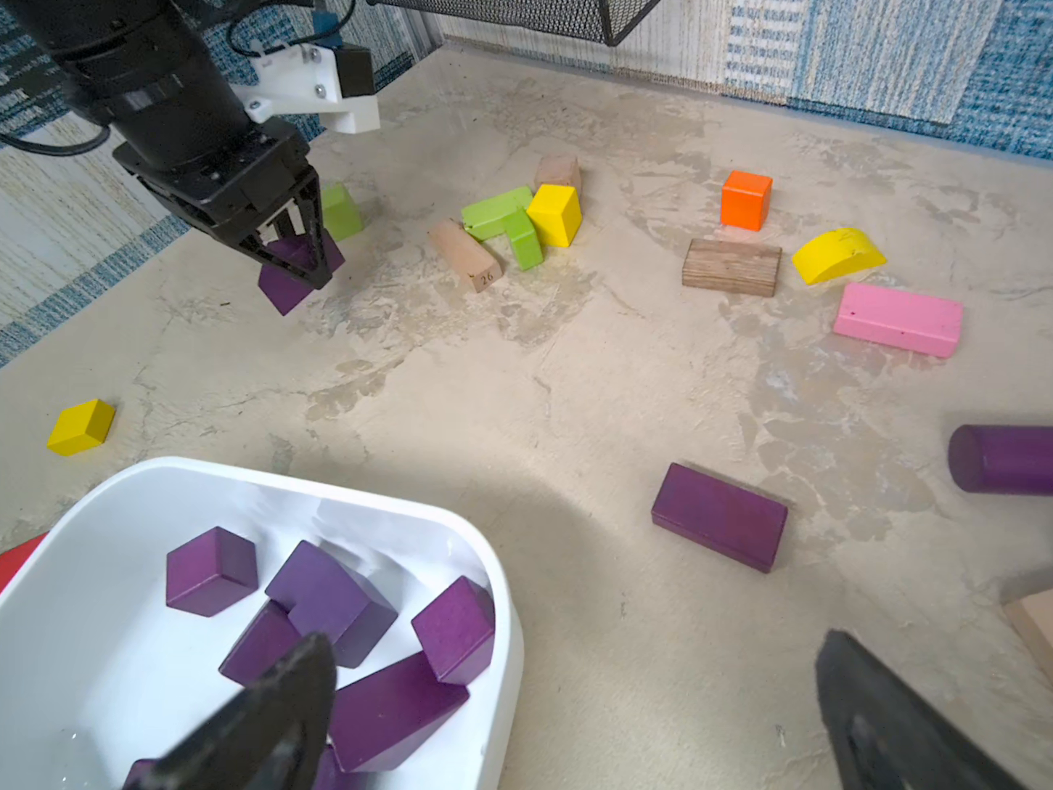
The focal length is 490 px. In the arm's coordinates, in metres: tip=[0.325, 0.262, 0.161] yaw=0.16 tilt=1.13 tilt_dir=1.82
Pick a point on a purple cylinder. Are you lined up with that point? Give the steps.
Purple cylinder: pixel (1047, 458)
Going straight down, the gripper lands at: (639, 738)
Offset right in the image: about 0.186 m
Offset up in the image: about 0.093 m
Image right, in the arm's axes = (cos(yaw), sin(yaw)) = (cos(0.16), sin(0.16)) = (0.987, 0.159)
Image up, in the arm's axes = (-sin(yaw), cos(yaw)) = (-0.159, 0.987)
Move = offset right * image right + offset up * image up = 0.186 * (0.987, 0.159) + 0.093 * (-0.159, 0.987) = (0.169, 0.121) m
New position = tip + move = (0.325, 0.262) + (0.169, 0.121) = (0.494, 0.383) m
Length of the move = sqrt(0.169^2 + 0.121^2) = 0.208 m
Lined up (within 0.02 m)? 0.208 >= 0.02, so no
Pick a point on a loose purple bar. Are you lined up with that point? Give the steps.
Loose purple bar: pixel (718, 517)
Going straight down, the gripper lands at: (639, 738)
Offset right in the image: about 0.045 m
Offset up in the image: about 0.083 m
Image right, in the arm's axes = (cos(yaw), sin(yaw)) = (cos(0.16), sin(0.16)) = (0.987, 0.159)
Image up, in the arm's axes = (-sin(yaw), cos(yaw)) = (-0.159, 0.987)
Move = offset right * image right + offset up * image up = 0.045 * (0.987, 0.159) + 0.083 * (-0.159, 0.987) = (0.031, 0.089) m
New position = tip + move = (0.325, 0.262) + (0.031, 0.089) = (0.356, 0.351) m
Length of the move = sqrt(0.031^2 + 0.089^2) = 0.094 m
Lined up (within 0.02 m)? 0.094 >= 0.02, so no
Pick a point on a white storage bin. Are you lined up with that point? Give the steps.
White storage bin: pixel (337, 515)
Going straight down, the gripper lands at: (639, 738)
Offset right in the image: about -0.137 m
Offset up in the image: about 0.081 m
Image right, in the arm's axes = (cos(yaw), sin(yaw)) = (cos(0.16), sin(0.16)) = (0.987, 0.159)
Image up, in the arm's axes = (-sin(yaw), cos(yaw)) = (-0.159, 0.987)
Move = offset right * image right + offset up * image up = -0.137 * (0.987, 0.159) + 0.081 * (-0.159, 0.987) = (-0.148, 0.058) m
New position = tip + move = (0.325, 0.262) + (-0.148, 0.058) = (0.177, 0.320) m
Length of the move = sqrt((-0.148)^2 + 0.058^2) = 0.159 m
Lined up (within 0.02 m)? 0.159 >= 0.02, so no
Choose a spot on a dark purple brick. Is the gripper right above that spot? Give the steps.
Dark purple brick: pixel (288, 280)
Going straight down, the gripper lands at: (639, 738)
Offset right in the image: about -0.218 m
Offset up in the image: about 0.239 m
Image right, in the arm's axes = (cos(yaw), sin(yaw)) = (cos(0.16), sin(0.16)) = (0.987, 0.159)
Image up, in the arm's axes = (-sin(yaw), cos(yaw)) = (-0.159, 0.987)
Move = offset right * image right + offset up * image up = -0.218 * (0.987, 0.159) + 0.239 * (-0.159, 0.987) = (-0.253, 0.201) m
New position = tip + move = (0.325, 0.262) + (-0.253, 0.201) = (0.072, 0.463) m
Length of the move = sqrt((-0.253)^2 + 0.201^2) = 0.323 m
Lined up (within 0.02 m)? 0.323 >= 0.02, so no
